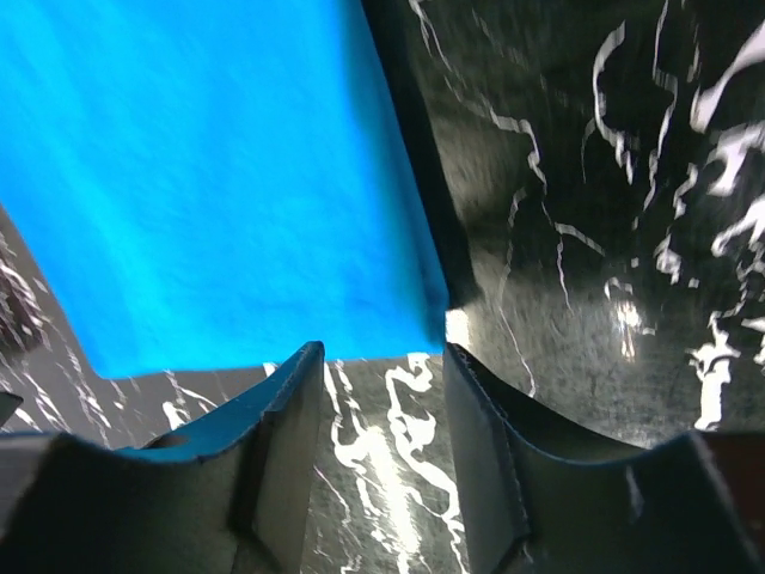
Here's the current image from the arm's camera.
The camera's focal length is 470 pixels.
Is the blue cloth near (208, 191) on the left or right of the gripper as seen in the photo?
Left
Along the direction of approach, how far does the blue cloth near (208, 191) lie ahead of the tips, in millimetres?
~73 mm
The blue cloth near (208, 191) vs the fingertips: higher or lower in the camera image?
Higher
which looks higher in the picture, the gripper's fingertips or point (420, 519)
The gripper's fingertips
